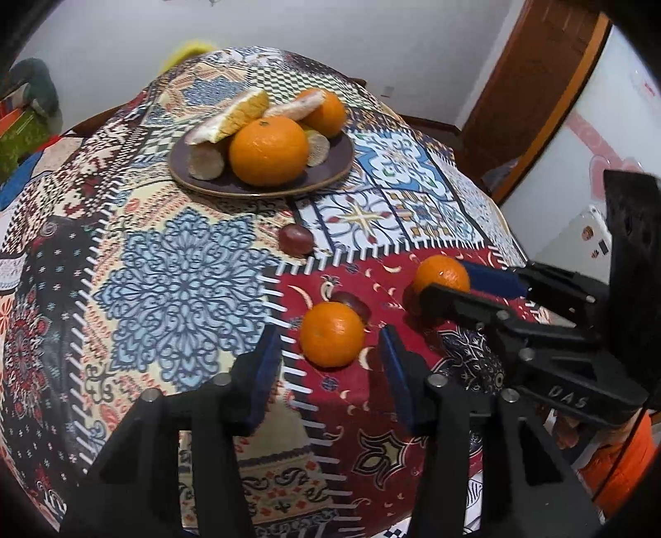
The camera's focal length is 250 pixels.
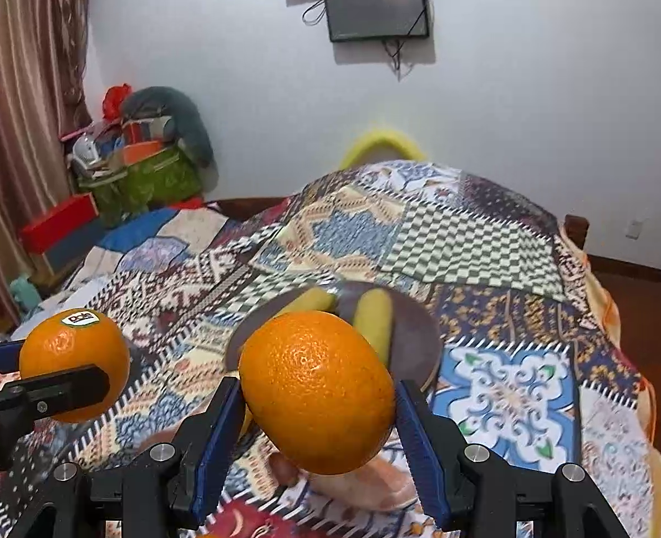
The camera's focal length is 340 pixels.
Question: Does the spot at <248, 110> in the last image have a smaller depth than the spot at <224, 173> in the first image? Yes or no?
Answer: no

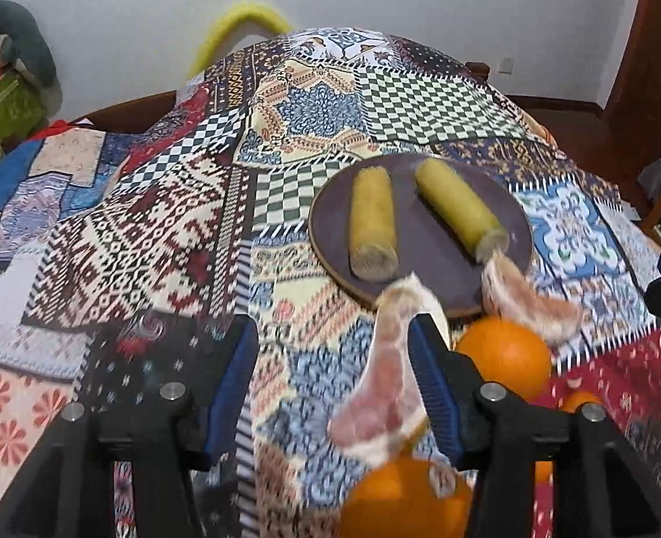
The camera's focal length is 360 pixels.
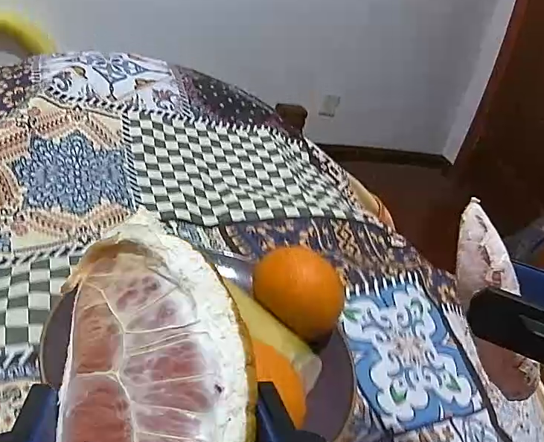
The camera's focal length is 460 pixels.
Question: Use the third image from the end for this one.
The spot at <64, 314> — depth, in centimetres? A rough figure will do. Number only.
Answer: 13

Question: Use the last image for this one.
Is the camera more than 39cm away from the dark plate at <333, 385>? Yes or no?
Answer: no

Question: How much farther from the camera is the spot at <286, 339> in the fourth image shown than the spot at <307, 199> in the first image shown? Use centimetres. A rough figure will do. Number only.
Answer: 5

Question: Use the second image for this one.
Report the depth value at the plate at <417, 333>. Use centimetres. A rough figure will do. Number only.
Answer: 30

